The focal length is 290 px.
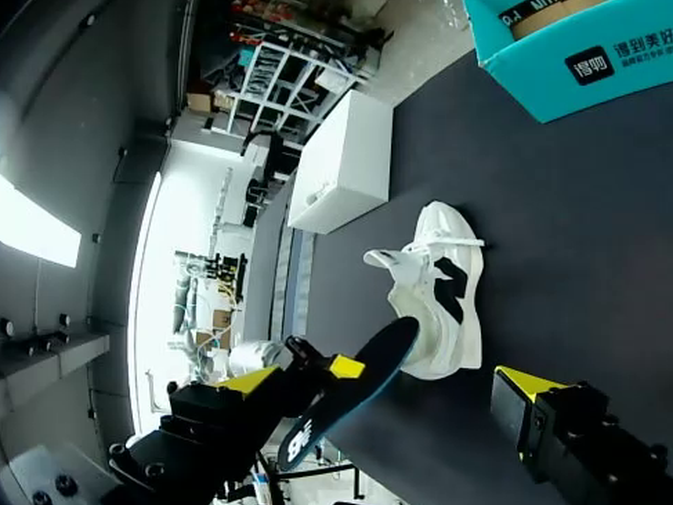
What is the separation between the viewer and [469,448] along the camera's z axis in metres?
0.341

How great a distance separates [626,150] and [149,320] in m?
5.174

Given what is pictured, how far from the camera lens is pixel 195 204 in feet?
14.373

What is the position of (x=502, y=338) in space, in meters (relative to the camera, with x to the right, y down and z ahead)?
(0.228, 0.121, 0.345)

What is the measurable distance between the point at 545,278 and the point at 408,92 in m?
2.432

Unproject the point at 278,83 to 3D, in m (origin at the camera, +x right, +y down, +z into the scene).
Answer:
(-0.982, -2.534, 3.833)

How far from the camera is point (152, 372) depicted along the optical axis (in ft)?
5.840

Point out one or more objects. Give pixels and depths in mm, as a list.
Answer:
- insole (342, 403): 302 mm

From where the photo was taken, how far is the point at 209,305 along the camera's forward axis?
164.29 inches

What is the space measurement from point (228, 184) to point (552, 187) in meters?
4.327

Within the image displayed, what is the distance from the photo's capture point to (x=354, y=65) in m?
2.928

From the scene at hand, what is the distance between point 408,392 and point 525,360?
25.9 cm

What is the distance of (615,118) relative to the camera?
0.703ft

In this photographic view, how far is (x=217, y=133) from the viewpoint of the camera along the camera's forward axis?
15.025 feet

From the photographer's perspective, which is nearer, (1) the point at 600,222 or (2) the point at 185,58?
(1) the point at 600,222

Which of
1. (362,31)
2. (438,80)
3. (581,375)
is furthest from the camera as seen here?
(362,31)

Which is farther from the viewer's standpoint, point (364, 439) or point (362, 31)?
point (362, 31)

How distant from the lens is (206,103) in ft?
13.397
